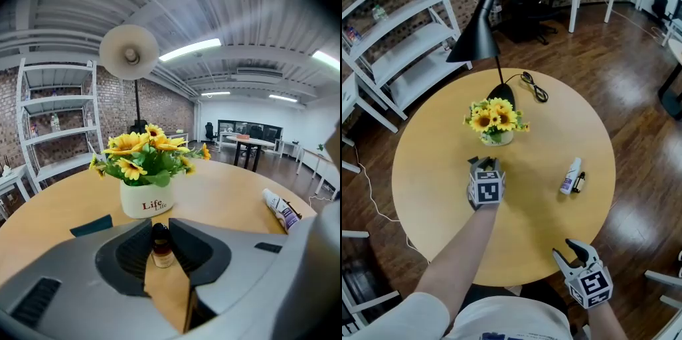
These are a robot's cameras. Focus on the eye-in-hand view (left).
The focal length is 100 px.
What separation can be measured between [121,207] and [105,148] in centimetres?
209.6

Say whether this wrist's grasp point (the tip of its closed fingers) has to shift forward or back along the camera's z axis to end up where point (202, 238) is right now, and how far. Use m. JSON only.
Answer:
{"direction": "back", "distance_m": 0.044}

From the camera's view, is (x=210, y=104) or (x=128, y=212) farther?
(x=210, y=104)

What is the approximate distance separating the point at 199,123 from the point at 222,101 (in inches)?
67.65

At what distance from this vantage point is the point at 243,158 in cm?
307.1

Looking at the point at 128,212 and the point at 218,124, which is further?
the point at 218,124

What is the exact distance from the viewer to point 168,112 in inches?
133.30

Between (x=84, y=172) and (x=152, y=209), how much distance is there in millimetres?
443

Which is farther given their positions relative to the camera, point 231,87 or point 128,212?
point 231,87

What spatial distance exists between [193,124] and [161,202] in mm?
6228

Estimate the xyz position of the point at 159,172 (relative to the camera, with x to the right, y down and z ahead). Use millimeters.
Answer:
(-17, 5, 166)

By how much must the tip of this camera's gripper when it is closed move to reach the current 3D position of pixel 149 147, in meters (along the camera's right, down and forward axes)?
(-0.026, -0.084, 0.037)

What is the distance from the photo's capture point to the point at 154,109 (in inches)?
109.50

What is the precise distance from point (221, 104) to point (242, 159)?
345.2 centimetres

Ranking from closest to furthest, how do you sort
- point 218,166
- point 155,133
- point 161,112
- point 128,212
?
point 155,133
point 128,212
point 218,166
point 161,112

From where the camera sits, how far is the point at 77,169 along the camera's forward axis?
1.435 m

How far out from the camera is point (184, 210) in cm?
22.8

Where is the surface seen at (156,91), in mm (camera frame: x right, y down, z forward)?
(-377, -2470, 2658)

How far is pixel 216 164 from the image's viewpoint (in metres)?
0.494

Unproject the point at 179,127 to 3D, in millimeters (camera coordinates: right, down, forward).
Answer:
(452, -1899, 4260)

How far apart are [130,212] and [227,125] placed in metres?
6.062

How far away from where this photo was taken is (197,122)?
18.030 feet

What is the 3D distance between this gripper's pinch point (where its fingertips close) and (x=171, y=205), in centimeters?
12.1

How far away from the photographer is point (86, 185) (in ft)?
0.985

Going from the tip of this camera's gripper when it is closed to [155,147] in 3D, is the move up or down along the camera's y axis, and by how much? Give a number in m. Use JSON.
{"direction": "up", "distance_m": 0.086}

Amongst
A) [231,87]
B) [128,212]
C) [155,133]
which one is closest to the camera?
[155,133]

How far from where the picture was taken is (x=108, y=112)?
1.669 m
